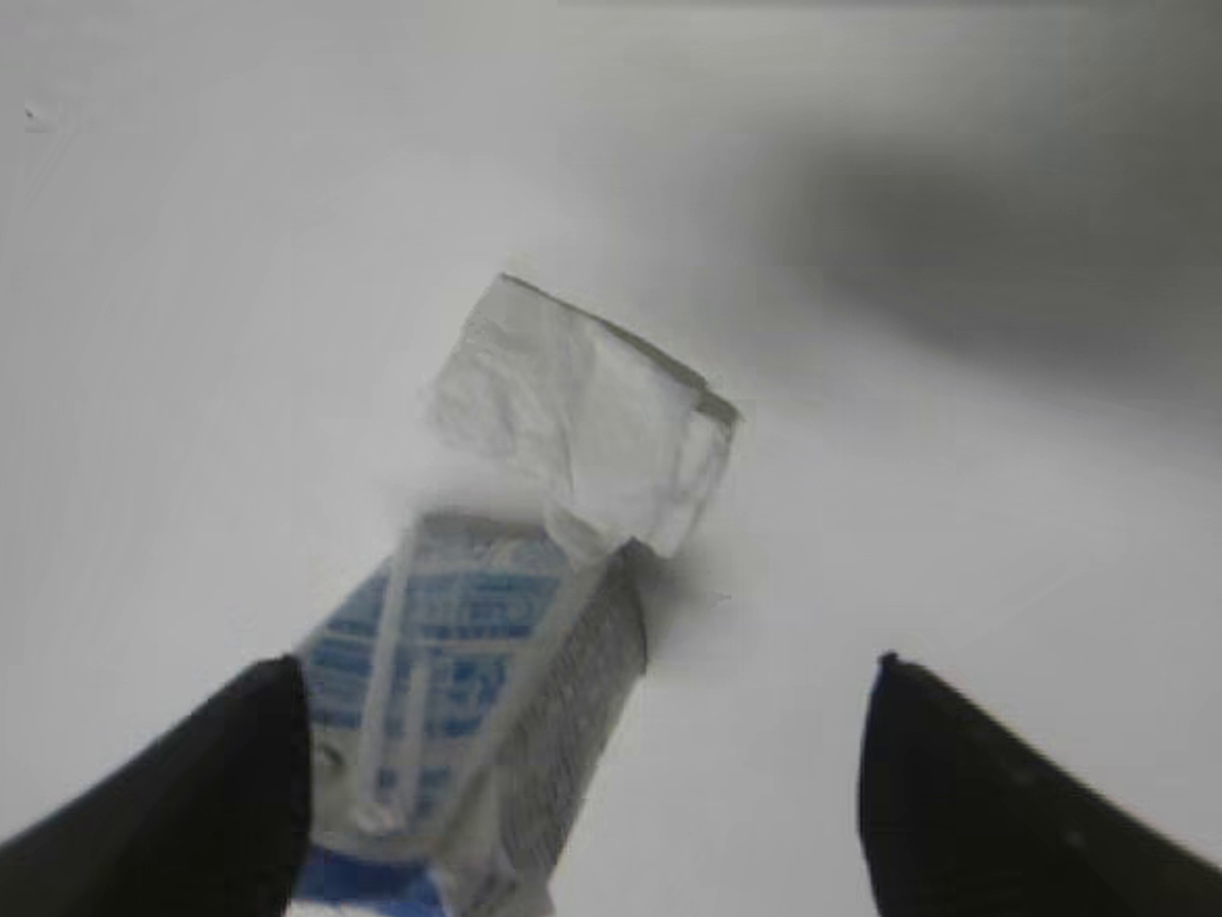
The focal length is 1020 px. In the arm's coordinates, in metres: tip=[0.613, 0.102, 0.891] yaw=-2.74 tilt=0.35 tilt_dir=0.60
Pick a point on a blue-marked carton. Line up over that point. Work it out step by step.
Blue-marked carton: at (472, 705)
Going straight down, the gripper lands at: (767, 397)
Gap right in the picture ≈ -0.043 m
Gap up in the picture ≈ -0.048 m
Picture right, in the arm's axes = (cos(yaw), sin(yaw)) = (cos(-2.74), sin(-2.74)) = (-0.920, -0.391)
Picture up, in the arm's axes = (-sin(yaw), cos(yaw)) = (0.391, -0.920)
Move = gap right * picture right + gap up * picture up = -0.043 * (-0.920, -0.391) + (-0.048) * (0.391, -0.920) = (0.021, 0.061) m
New position = tip + move = (0.613, 0.102) + (0.021, 0.061) = (0.634, 0.163) m
Length of the move = sqrt(0.021^2 + 0.061^2) = 0.065 m
Lined up to begin with (within 0.02 m)? 0.065 >= 0.02, so no
